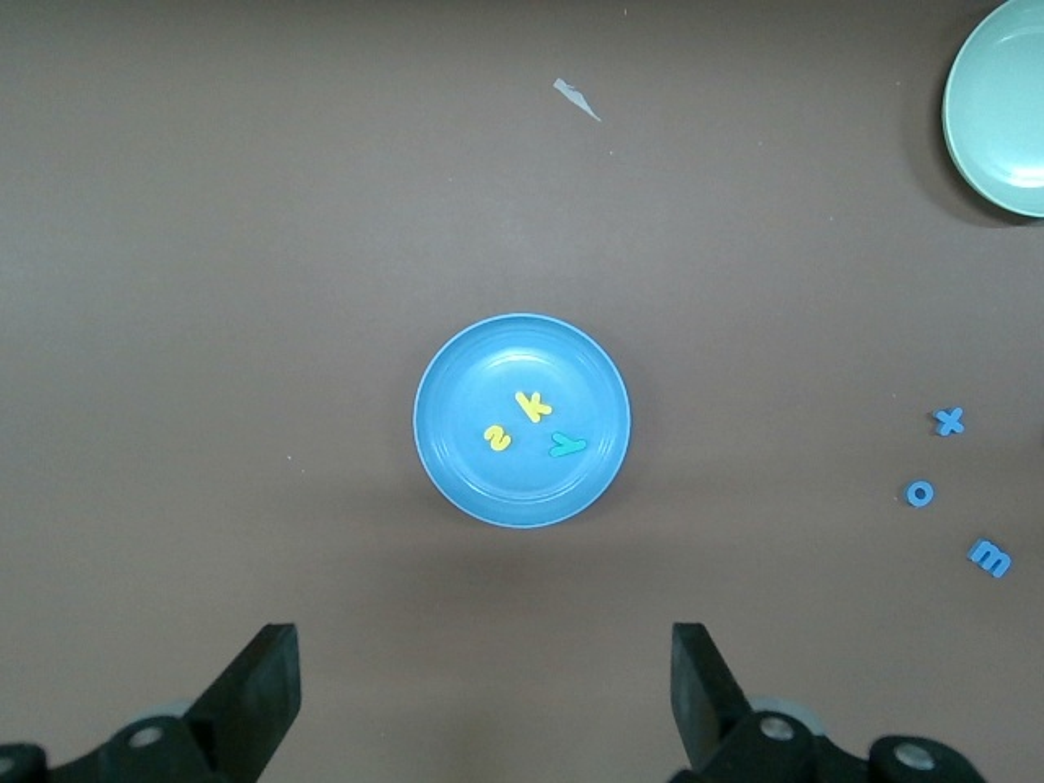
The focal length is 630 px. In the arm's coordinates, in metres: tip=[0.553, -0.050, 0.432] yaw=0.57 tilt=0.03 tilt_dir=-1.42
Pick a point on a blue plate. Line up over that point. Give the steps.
Blue plate: at (519, 408)
Spot straight below the gripper: (522, 410)
Gap right in the picture ≈ -0.003 m
Gap up in the picture ≈ 0.002 m
Picture right, in the arm's axes = (cos(yaw), sin(yaw)) = (cos(0.57), sin(0.57)) = (0.842, 0.540)
Picture up, in the arm's axes = (-sin(yaw), cos(yaw)) = (-0.540, 0.842)
Move = gap right × picture right + gap up × picture up = -0.003 × (0.842, 0.540) + 0.002 × (-0.540, 0.842) = (-0.004, 0.000) m
Goal = tip + move = (0.553, -0.050) + (-0.004, 0.000) = (0.549, -0.050) m
Length of the move = √((-0.004)² + 0.000²) = 0.004 m
Already lined up (within 0.02 m)? 0.004 < 0.02, so yes
